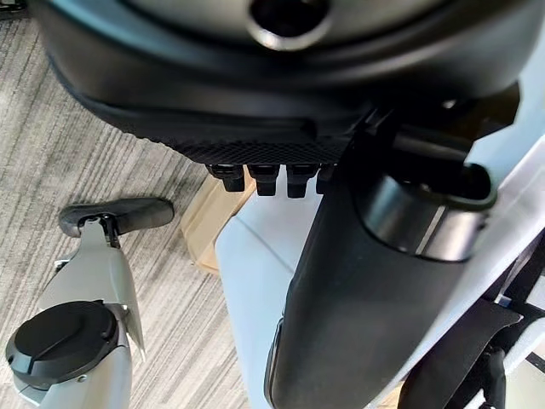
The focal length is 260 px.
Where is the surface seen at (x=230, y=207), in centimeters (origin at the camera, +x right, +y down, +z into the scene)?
(-8.5, -1.2, 39.8)

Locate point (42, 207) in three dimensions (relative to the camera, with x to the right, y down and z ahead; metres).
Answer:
(-0.439, -0.015, 0.464)

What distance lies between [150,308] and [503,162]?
2.393 ft

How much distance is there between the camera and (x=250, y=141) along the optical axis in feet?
0.215

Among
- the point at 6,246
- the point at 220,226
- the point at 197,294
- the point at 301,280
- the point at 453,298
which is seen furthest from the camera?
the point at 197,294

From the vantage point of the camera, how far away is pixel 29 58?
37.1 centimetres

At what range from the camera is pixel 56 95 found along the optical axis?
0.403 meters

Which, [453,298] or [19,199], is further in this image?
[19,199]

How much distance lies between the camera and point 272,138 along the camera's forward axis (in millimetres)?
62

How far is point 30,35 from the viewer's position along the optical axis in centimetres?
36.1

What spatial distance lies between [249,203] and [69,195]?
355 millimetres

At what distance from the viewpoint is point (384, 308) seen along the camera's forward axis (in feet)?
0.202

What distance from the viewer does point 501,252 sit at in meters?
0.143

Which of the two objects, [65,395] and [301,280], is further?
[65,395]

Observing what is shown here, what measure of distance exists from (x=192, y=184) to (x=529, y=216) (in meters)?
0.529

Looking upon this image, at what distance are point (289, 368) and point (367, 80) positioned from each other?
0.266 ft

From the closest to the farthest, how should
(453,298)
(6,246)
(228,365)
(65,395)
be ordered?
(453,298), (65,395), (6,246), (228,365)

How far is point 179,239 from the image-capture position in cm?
59.8

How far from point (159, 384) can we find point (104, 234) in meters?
0.601

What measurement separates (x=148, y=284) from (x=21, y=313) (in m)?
0.242

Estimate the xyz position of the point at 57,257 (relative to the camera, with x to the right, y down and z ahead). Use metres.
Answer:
(-0.452, 0.083, 0.511)

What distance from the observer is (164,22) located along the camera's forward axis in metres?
0.040

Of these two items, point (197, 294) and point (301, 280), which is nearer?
point (301, 280)
